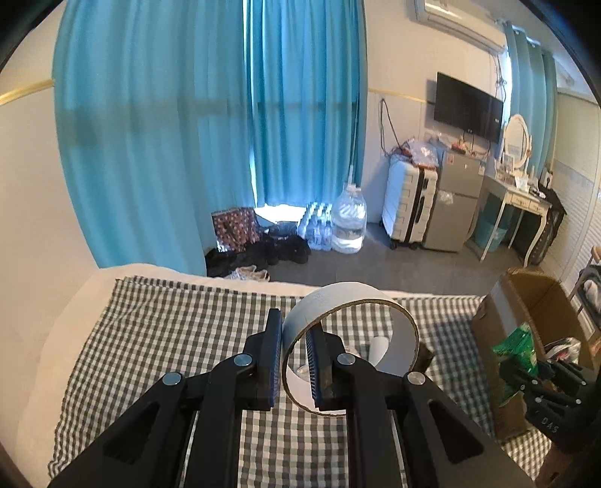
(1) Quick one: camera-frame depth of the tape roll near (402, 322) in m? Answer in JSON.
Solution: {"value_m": 0.12}
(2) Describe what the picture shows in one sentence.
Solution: Black robot arms reach over a table with a checked cloth, one holding a white ring-shaped roll and another holding a green packet by a cardboard box, in a room with blue curtains.
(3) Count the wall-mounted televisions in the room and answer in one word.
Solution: One
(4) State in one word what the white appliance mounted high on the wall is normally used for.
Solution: Cooling
